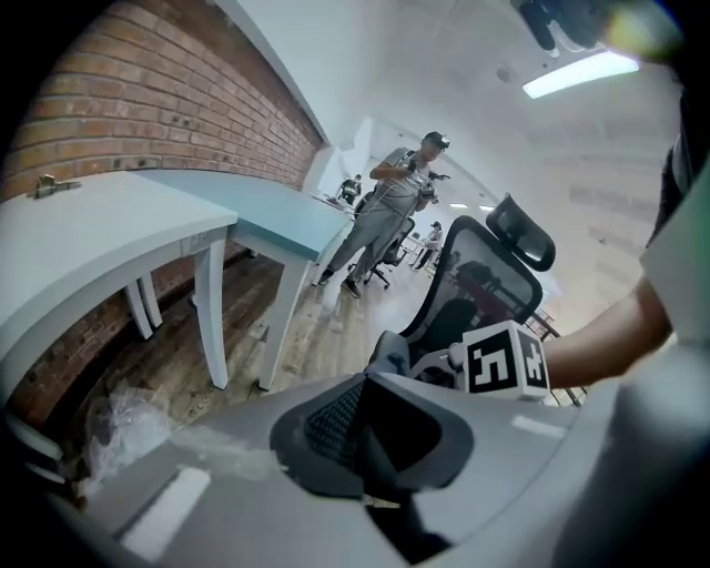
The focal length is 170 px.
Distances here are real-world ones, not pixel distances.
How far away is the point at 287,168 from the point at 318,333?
158.9 centimetres

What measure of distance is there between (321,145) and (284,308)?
231.1 centimetres

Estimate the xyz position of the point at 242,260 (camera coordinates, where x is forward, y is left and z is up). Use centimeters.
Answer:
(137.2, 111.6, 27.4)

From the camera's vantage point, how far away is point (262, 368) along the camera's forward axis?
58.9cm

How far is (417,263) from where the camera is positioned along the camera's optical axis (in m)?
4.49

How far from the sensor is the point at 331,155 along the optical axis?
5.917ft

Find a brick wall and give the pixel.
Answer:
[144, 100]

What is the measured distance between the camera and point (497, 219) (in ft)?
1.46

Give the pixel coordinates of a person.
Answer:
[388, 216]

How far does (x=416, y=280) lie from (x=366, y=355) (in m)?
2.92

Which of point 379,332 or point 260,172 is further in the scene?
point 379,332

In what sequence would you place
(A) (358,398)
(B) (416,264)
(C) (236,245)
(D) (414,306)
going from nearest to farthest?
(A) (358,398) < (C) (236,245) < (D) (414,306) < (B) (416,264)

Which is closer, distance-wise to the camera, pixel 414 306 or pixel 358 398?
pixel 358 398

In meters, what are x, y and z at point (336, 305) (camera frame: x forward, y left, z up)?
(1.542, 0.227, -0.154)

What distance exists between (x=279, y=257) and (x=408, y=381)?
0.37 m

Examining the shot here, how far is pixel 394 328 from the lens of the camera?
5.469 feet

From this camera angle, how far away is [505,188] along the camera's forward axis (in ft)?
6.27

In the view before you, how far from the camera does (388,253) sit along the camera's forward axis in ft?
6.78

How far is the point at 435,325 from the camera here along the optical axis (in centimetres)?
53.8
